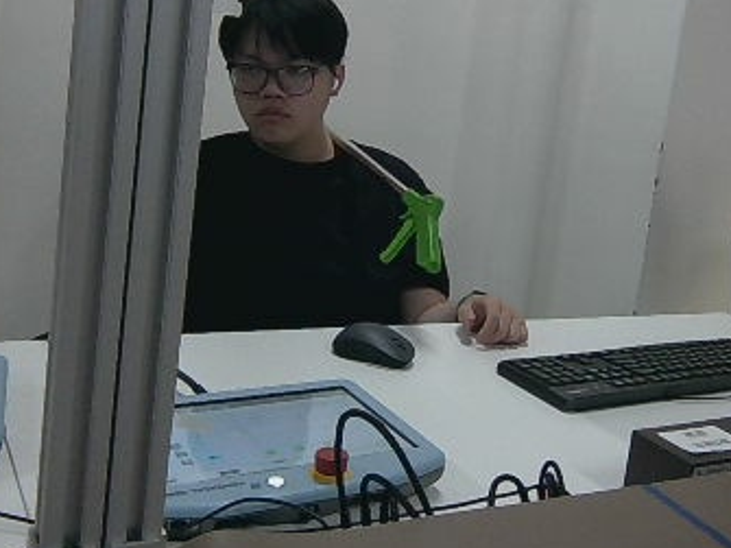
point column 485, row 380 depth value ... 1.3 m.
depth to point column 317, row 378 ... 1.2 m.
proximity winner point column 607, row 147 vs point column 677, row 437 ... Point column 677, row 437.
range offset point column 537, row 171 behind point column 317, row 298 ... 1.1 m.
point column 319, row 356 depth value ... 1.3 m.
